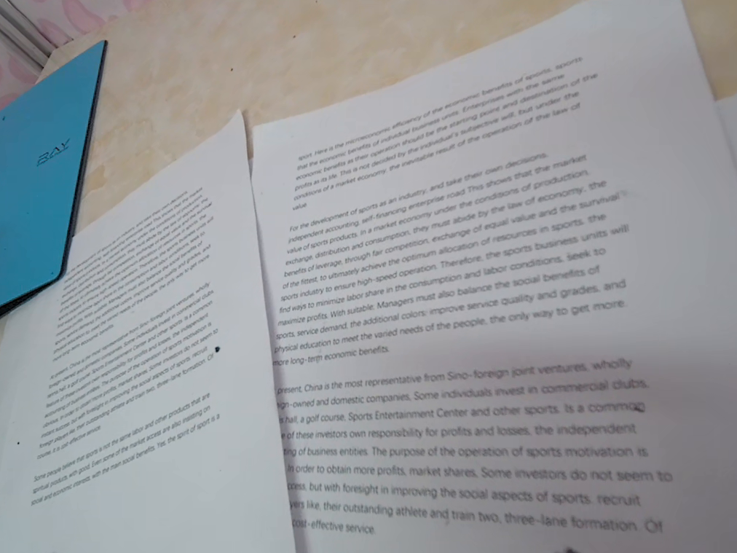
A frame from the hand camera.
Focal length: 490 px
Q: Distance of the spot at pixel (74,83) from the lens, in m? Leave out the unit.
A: 0.491
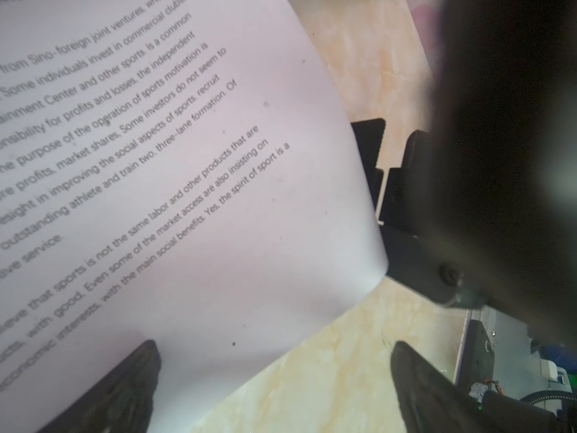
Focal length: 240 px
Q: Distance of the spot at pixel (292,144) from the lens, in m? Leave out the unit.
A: 0.109
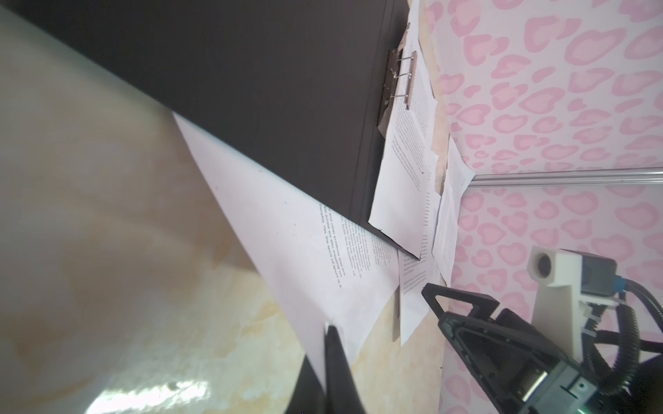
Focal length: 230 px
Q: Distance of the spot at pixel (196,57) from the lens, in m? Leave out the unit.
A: 0.101
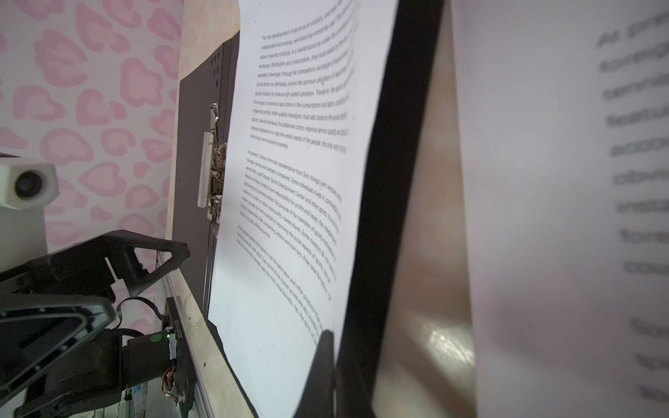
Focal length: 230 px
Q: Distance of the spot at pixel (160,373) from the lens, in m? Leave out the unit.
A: 0.352
